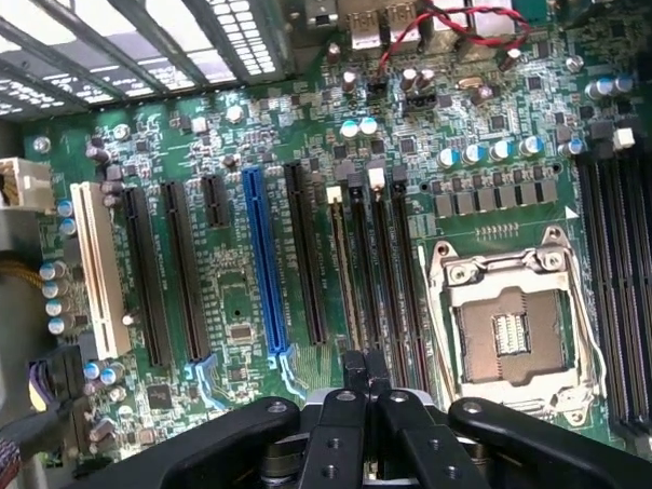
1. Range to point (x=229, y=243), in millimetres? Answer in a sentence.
Seen from the camera, point (x=229, y=243) lies at a depth of 216 mm.
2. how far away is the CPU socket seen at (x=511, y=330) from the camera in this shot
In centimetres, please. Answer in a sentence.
Measured from the camera, the CPU socket seen at (x=511, y=330) is 21.1 cm away.
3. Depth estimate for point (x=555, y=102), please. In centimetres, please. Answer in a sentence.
The range from the camera to point (x=555, y=102) is 20.8 cm.
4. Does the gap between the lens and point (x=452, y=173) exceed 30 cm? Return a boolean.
False
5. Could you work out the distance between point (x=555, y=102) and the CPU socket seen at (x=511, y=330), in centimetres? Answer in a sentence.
A straight line from point (x=555, y=102) to the CPU socket seen at (x=511, y=330) would be 11.6 cm long.
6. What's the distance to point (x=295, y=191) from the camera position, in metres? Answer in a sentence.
Point (x=295, y=191) sits 0.202 m from the camera.
